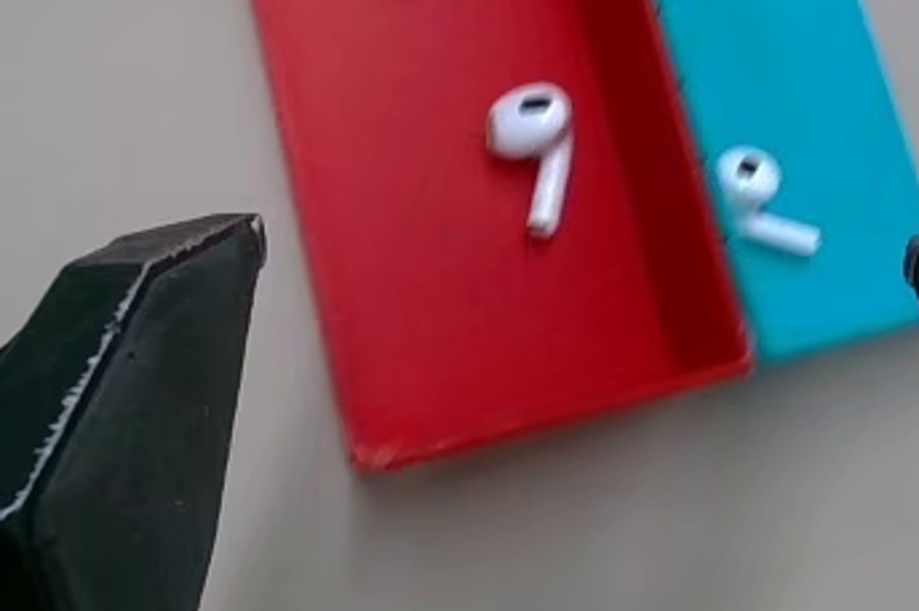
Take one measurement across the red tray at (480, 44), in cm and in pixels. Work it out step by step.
True span ≈ 7.9 cm
Opposite edges: (276, 96), (649, 3)
Span in the image = √((649 − 276)² + (96 − 3)²) = 384 px
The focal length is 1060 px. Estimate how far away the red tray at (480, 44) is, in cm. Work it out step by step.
Distance from the camera = focal length × true span / span in the image = 1060 × 7.9 / 384 = 21.8 cm
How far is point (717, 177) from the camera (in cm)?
21.2
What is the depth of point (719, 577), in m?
0.213
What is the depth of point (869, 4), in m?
0.264
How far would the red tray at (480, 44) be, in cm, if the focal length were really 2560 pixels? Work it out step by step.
Distance from the camera = focal length × true span / span in the image = 2560 × 7.9 / 384 = 52.7 cm
